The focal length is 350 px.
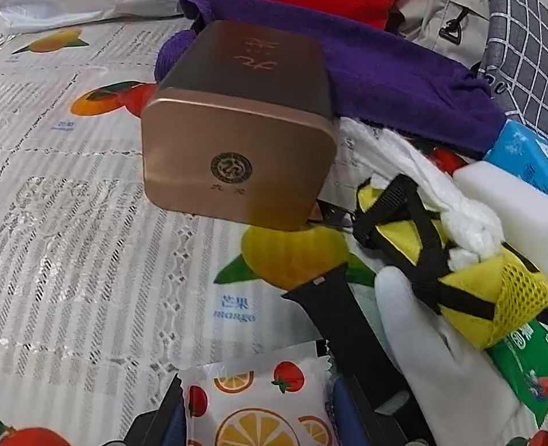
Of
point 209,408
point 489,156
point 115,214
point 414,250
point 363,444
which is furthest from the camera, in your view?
point 489,156

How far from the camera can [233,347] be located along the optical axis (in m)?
0.13

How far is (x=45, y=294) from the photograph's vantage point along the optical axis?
0.413 ft

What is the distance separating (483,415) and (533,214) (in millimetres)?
90

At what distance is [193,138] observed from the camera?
0.459ft

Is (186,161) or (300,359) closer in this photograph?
(300,359)

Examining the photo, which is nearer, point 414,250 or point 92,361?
point 92,361

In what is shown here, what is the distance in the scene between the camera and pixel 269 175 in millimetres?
153

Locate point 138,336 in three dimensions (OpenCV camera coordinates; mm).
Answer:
(-53, 42, 125)

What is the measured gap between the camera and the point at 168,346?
125mm

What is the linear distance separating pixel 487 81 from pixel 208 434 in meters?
0.47

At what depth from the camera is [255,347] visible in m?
0.13

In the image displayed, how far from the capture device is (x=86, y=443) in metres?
0.09

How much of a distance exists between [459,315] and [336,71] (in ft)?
0.63

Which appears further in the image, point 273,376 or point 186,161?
point 186,161

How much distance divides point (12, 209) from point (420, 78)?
1.431 ft

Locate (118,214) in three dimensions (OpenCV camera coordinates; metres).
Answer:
(-0.076, -0.007, 0.163)

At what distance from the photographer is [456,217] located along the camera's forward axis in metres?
0.14

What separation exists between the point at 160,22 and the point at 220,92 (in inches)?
12.07

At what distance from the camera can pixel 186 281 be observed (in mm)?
146

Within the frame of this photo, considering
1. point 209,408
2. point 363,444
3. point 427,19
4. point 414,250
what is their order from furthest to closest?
point 427,19, point 414,250, point 209,408, point 363,444

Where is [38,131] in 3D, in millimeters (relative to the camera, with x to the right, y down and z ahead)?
(-154, -69, 194)

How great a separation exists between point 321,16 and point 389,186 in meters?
0.33
